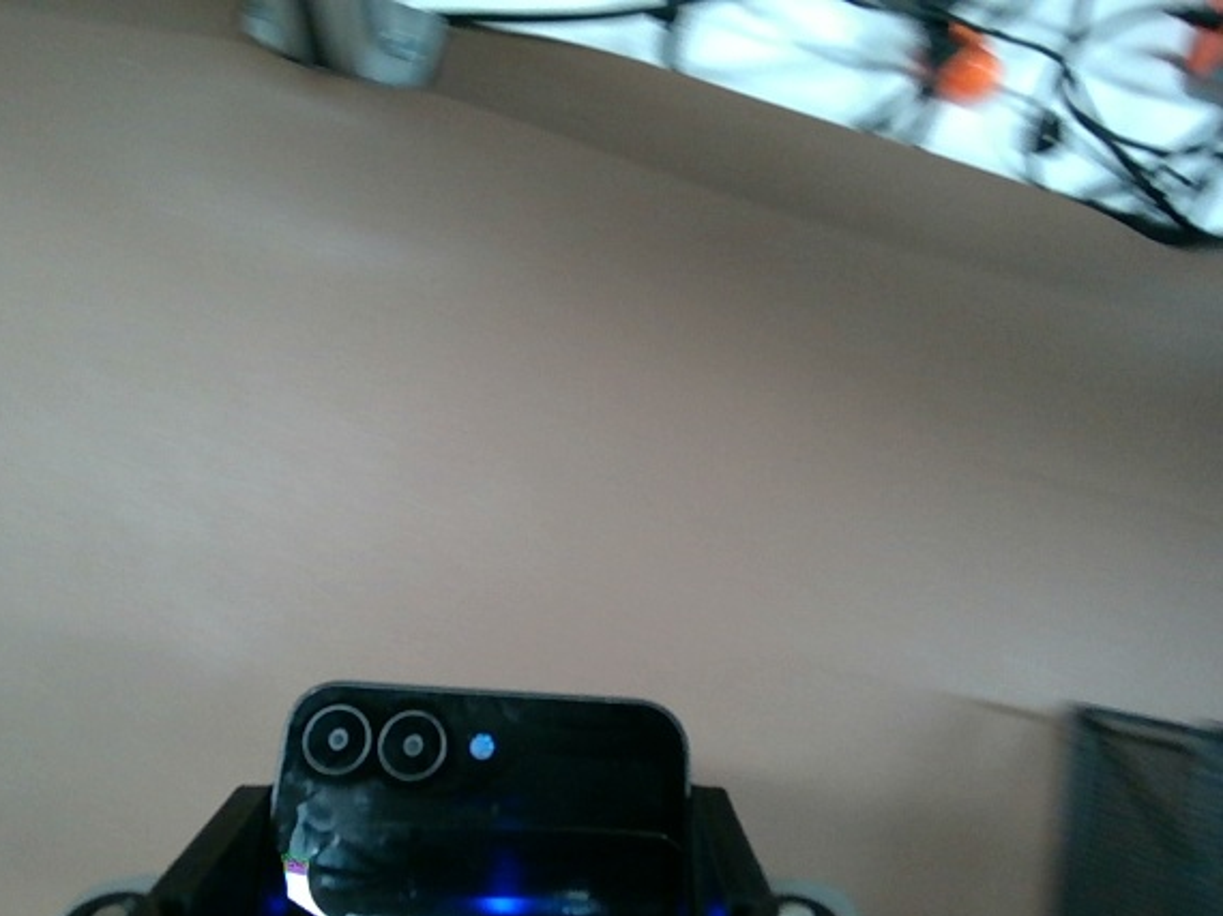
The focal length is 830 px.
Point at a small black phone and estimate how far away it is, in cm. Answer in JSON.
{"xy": [481, 846], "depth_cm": 13.4}
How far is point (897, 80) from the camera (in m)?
0.38
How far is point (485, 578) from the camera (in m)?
0.34
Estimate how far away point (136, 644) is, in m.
0.32
